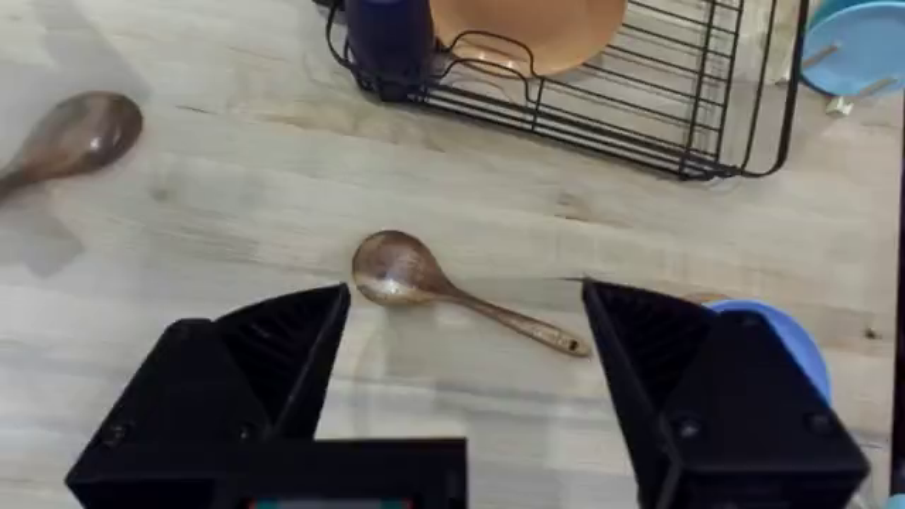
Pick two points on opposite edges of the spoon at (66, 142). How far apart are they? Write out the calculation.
Actual span ≈ 6.4 cm
Opposite edges: (55, 106), (76, 174)
Span in pixels = √((76 - 55)² + (174 - 106)²) = 71 px
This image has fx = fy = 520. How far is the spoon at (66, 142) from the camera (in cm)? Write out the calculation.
Depth = focal length · actual span / span in pixels = 520 · 6.4 / 71 = 46.9 cm
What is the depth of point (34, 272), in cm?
44.9
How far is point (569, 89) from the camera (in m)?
0.532
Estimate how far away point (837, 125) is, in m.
0.566
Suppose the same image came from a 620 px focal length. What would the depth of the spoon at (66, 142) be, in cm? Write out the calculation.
Depth = focal length · actual span / span in pixels = 620 · 6.4 / 71 = 55.9 cm
